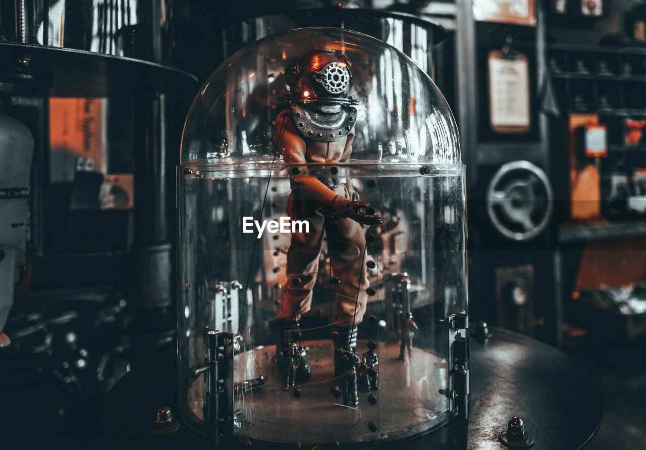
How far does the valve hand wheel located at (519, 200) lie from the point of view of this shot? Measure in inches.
62.0 in
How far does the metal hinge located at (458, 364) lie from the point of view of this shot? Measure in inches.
27.5 in
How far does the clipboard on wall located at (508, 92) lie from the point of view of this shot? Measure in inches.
63.3 in
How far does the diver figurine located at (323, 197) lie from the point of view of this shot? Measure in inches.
26.8 in
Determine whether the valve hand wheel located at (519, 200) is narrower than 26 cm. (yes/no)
yes
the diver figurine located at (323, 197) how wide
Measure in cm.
7.4 cm
